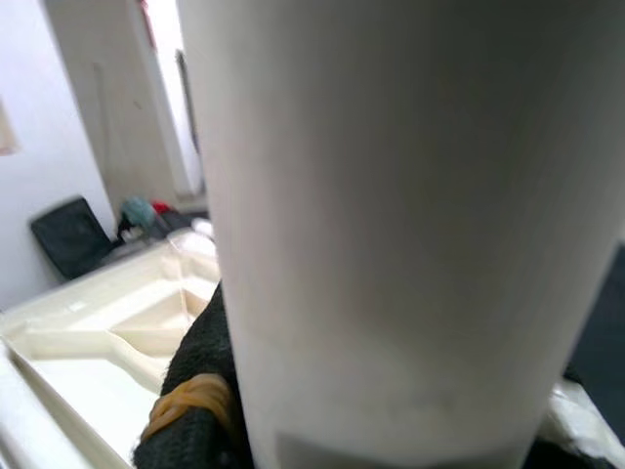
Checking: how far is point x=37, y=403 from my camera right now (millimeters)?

353 millimeters.

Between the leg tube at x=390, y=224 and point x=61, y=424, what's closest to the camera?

The leg tube at x=390, y=224.

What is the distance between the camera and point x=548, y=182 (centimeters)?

4.4 centimeters.

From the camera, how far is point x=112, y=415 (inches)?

13.0 inches.

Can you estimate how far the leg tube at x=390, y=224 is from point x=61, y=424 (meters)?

0.397 meters.

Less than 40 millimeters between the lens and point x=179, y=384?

No.

